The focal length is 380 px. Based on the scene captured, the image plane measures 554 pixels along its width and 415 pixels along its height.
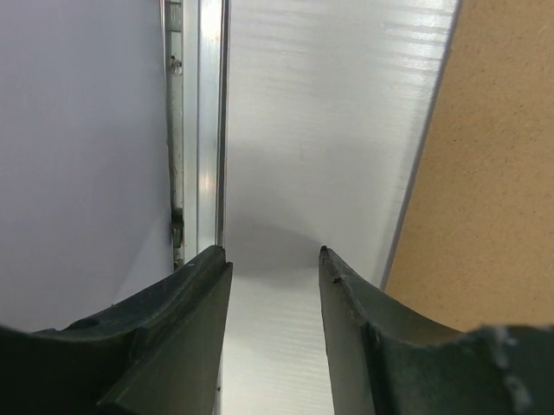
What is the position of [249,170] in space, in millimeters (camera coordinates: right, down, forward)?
(-10, -14, 144)

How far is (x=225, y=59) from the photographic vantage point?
13.3 centimetres

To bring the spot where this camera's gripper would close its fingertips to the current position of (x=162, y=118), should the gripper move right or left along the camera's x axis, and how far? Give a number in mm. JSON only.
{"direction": "left", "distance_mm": 57}

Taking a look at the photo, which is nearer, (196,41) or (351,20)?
(351,20)

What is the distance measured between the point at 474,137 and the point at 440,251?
4.3 centimetres

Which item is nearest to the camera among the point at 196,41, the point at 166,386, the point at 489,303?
the point at 166,386

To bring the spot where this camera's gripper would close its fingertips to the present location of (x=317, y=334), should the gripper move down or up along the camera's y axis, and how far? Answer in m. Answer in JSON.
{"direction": "down", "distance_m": 0.038}

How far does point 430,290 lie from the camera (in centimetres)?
14.5

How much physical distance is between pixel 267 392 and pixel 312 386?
0.077ft

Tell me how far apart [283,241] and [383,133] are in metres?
0.057

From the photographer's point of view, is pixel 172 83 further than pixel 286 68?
Yes

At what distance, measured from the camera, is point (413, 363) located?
0.144 ft

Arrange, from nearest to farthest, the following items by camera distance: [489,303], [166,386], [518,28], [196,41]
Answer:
[166,386] < [518,28] < [489,303] < [196,41]

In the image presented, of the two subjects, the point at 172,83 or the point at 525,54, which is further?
the point at 172,83

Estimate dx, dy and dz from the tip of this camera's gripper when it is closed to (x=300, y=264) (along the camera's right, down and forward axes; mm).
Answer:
(12, 5, 6)

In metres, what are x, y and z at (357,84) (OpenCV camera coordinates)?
(0.027, -0.041, 0.125)

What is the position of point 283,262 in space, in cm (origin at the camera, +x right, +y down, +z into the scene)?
(0.3, 2.3, 15.6)

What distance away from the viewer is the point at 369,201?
0.455ft

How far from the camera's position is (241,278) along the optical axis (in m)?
0.164

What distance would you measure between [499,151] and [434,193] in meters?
0.024

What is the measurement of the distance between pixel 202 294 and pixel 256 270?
0.188ft

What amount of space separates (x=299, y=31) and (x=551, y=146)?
9.0cm

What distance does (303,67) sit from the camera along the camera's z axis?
0.127 metres

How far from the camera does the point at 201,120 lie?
183 millimetres

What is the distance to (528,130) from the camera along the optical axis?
118 mm

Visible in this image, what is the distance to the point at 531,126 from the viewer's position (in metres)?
0.117

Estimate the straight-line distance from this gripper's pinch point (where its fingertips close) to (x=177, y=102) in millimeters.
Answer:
92
